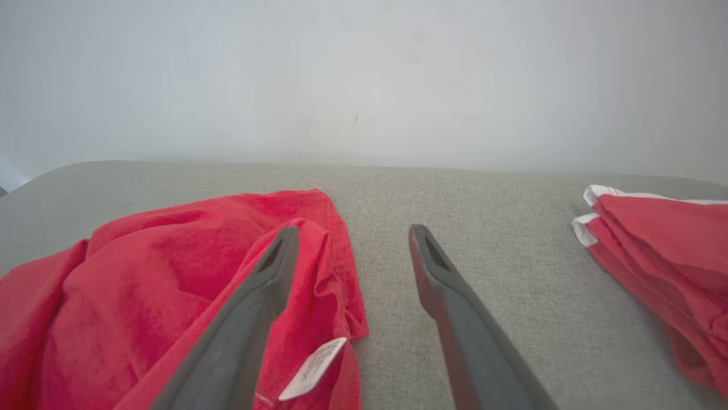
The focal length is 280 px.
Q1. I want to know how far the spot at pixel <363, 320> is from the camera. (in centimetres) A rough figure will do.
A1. Roughly 19 cm

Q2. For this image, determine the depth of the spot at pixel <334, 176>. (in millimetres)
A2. Roughly 348 mm

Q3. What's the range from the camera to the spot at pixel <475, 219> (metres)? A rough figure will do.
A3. Roughly 0.25 m

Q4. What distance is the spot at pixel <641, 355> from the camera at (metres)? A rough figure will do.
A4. Roughly 0.15 m

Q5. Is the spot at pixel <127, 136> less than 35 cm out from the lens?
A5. Nope

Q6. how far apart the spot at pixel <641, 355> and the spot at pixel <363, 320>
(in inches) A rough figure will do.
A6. Roughly 7 in

